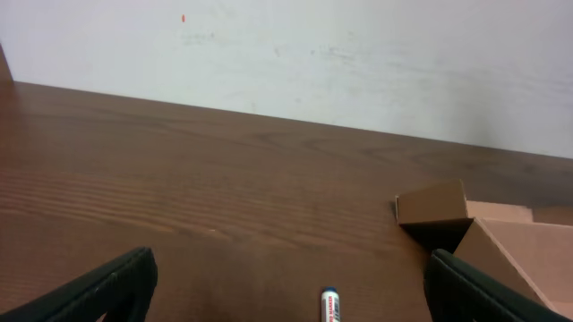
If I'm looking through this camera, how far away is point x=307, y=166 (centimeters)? about 47.1 cm
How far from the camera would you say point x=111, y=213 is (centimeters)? about 32.7 cm
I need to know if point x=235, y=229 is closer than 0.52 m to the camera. yes
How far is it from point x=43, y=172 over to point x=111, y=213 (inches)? about 5.2 in
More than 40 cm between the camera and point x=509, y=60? yes
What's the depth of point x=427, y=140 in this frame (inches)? about 24.7 in
